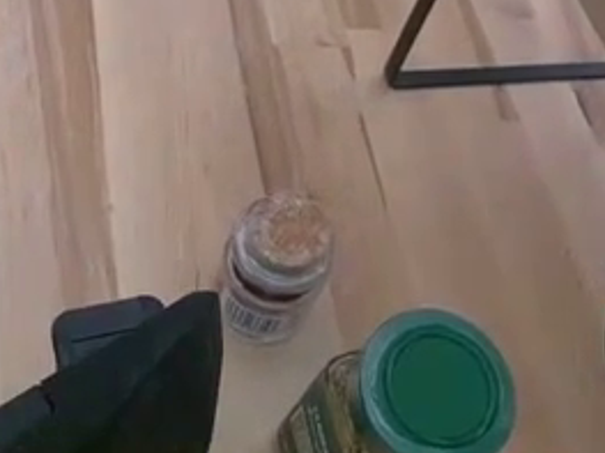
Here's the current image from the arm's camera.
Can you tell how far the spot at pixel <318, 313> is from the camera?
Approximately 32.4 centimetres.
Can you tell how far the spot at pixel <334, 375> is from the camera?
Approximately 22.2 centimetres.
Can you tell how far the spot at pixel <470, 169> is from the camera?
Approximately 38.3 centimetres.
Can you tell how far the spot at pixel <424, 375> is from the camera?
Approximately 19.9 centimetres.
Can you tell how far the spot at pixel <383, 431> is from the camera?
Approximately 18.9 centimetres.
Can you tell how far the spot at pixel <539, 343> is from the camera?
Approximately 34.1 centimetres.
